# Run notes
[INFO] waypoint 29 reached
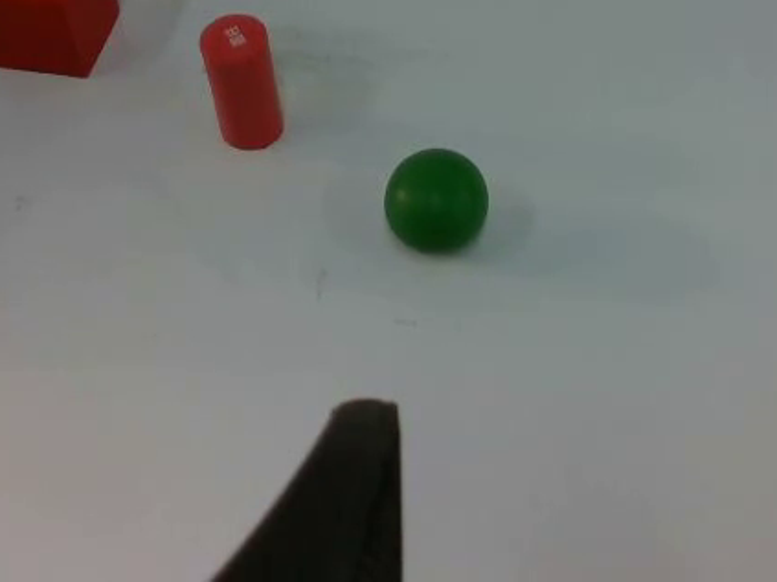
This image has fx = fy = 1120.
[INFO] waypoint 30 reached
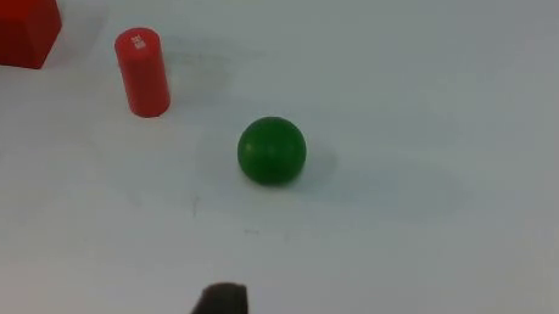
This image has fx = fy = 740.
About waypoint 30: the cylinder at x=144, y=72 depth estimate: 477 millimetres.
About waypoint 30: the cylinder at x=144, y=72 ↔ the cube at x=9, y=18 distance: 106 millimetres.
